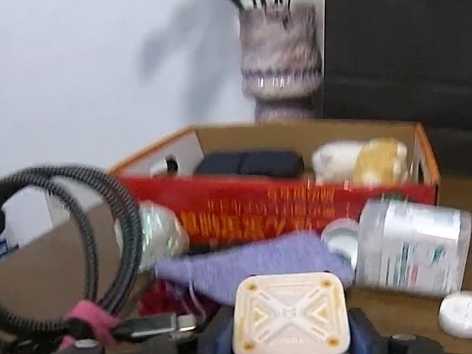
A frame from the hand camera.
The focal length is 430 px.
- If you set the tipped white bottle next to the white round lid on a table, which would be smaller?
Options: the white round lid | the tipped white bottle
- the white round lid
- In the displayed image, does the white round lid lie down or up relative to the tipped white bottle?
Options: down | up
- down
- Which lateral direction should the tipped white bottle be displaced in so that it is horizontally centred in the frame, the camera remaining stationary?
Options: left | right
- left
